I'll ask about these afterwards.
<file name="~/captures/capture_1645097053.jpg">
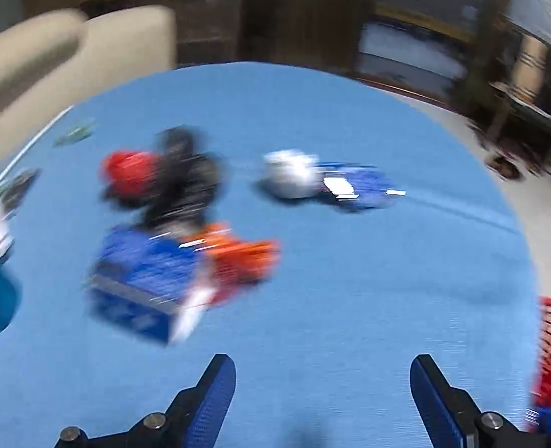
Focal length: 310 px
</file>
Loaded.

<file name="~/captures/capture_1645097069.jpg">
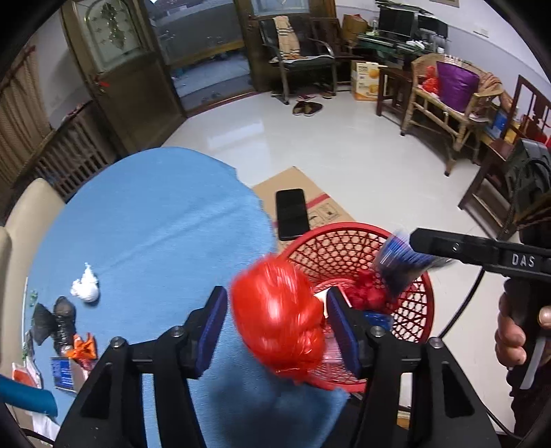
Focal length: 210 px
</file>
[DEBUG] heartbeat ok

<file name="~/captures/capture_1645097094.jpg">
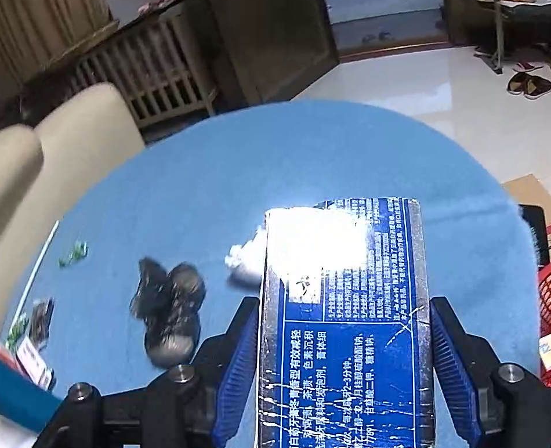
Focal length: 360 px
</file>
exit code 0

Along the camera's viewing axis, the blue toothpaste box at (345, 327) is 10 cm out.
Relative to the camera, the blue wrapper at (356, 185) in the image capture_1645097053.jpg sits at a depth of 31 cm.
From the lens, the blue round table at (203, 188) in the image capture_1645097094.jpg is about 60 cm away.
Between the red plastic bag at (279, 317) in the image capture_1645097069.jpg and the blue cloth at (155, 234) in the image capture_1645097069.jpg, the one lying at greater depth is the blue cloth.
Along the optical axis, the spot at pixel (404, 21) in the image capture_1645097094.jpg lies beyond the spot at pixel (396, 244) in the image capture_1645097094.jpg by 235 cm.
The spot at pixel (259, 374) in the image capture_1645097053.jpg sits 20 cm from the camera.
